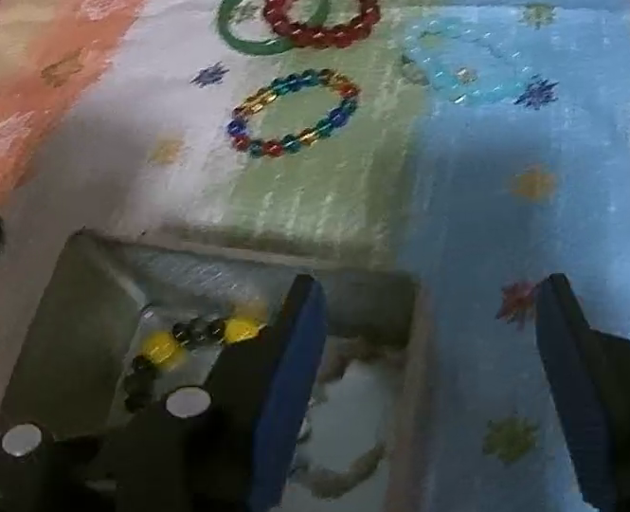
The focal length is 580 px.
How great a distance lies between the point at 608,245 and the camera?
234mm

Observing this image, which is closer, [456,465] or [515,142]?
[456,465]

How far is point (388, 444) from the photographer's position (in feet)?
0.74

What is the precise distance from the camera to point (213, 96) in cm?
33.0

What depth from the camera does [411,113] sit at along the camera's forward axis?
0.29m

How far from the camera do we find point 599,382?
3.28 inches

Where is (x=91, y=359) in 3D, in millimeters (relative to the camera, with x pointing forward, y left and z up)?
(238, 98, -47)

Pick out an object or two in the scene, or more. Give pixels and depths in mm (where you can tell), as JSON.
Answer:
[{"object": "green bangle", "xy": [243, 21]}, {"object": "red bead bracelet", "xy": [323, 6]}, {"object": "pale blue bead bracelet", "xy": [461, 64]}, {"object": "yellow-and-black bead bracelet", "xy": [192, 334]}, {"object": "multicolour bead bracelet", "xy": [295, 114]}, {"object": "metal box", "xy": [92, 285], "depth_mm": 236}]

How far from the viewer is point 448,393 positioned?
22.7cm

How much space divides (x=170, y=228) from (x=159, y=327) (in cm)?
5.6

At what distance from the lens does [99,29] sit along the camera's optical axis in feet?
1.28

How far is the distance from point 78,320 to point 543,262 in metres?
0.20

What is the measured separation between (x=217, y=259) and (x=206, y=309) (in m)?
0.05

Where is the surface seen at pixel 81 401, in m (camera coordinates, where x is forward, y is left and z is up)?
(0.233, 0.102, -0.065)

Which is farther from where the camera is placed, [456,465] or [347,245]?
[347,245]

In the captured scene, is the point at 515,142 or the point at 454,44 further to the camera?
the point at 454,44

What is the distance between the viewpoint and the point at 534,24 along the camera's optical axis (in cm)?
29.9

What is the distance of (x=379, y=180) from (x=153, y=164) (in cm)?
12.9
